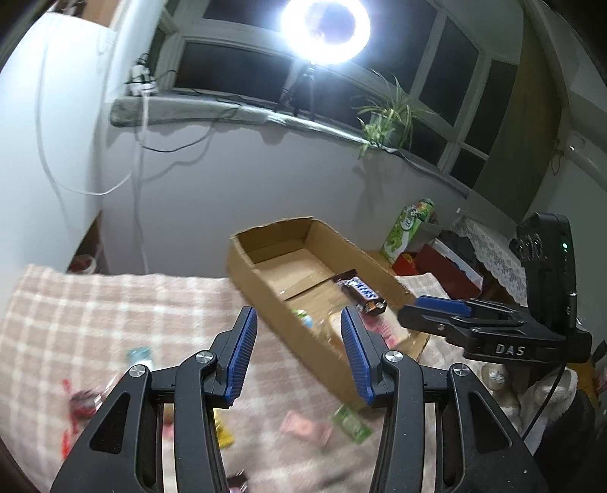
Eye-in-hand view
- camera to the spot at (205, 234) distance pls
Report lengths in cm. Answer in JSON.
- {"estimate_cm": 69.4}
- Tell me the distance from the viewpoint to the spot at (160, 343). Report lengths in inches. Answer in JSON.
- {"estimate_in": 8.0}
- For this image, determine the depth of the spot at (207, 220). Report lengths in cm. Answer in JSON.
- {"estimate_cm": 66.7}
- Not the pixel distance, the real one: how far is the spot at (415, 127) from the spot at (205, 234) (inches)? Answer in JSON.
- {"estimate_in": 67.8}
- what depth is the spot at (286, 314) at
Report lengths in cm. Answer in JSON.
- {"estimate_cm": 23.2}
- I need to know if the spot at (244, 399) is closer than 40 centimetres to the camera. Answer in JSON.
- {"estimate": true}
